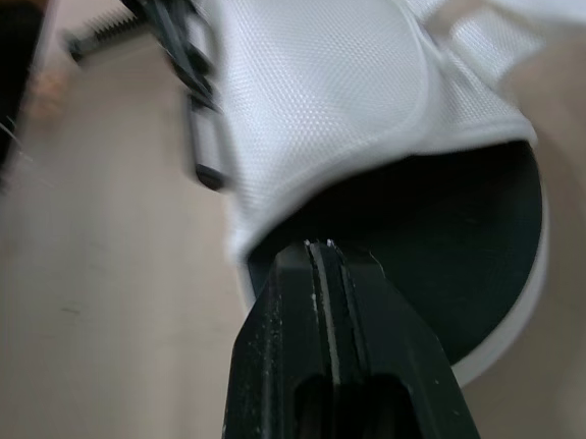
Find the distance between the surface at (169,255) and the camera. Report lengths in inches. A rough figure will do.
Roughly 7 inches.
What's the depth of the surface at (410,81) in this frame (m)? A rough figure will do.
The depth is 0.12 metres.
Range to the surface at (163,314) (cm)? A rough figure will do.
About 17 centimetres from the camera.
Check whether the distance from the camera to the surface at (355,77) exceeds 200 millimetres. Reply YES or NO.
NO
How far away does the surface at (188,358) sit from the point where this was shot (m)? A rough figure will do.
Roughly 0.15 metres.
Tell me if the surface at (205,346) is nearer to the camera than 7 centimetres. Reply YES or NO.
NO
